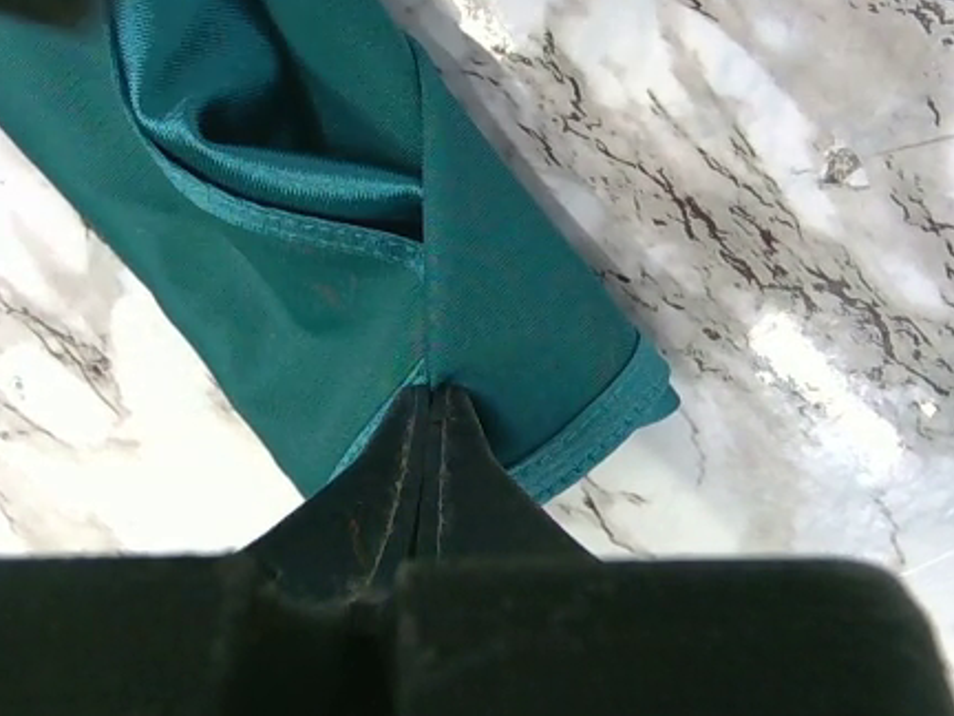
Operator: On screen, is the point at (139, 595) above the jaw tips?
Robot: No.
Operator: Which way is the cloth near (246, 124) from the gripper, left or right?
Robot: Left.
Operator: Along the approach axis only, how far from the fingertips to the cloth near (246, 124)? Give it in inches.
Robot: About 1.8 in.
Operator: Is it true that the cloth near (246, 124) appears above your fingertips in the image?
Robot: Yes.
